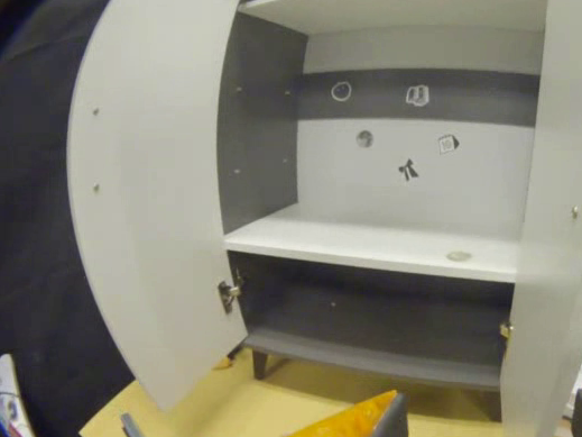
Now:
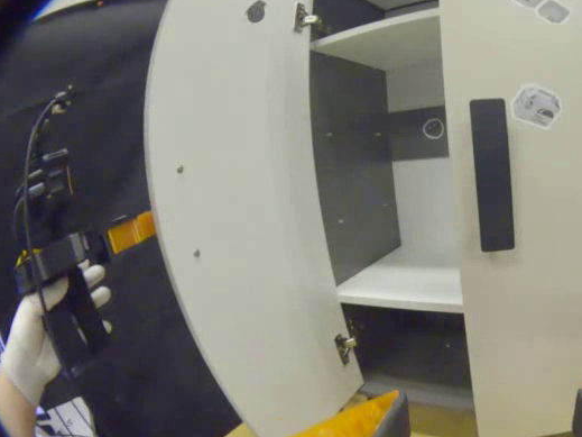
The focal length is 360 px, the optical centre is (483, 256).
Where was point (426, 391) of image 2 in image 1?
[310, 347]
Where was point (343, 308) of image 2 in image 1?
[230, 255]
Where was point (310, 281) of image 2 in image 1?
[200, 227]
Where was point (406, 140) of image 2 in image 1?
[314, 100]
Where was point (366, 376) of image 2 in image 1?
[249, 328]
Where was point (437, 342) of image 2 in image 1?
[323, 297]
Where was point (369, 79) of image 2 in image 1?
[290, 41]
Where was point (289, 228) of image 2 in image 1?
[189, 175]
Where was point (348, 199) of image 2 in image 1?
[247, 152]
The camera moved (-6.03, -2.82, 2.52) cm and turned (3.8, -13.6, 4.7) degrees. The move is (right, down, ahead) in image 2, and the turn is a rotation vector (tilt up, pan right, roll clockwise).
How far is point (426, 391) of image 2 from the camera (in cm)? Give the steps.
In image 1: (310, 347)
Lens distortion: too large to triangulate
Depth by eye: about 56.3 cm
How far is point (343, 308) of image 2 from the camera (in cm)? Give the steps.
In image 1: (230, 255)
Lens distortion: too large to triangulate
Depth by eye: about 53.1 cm
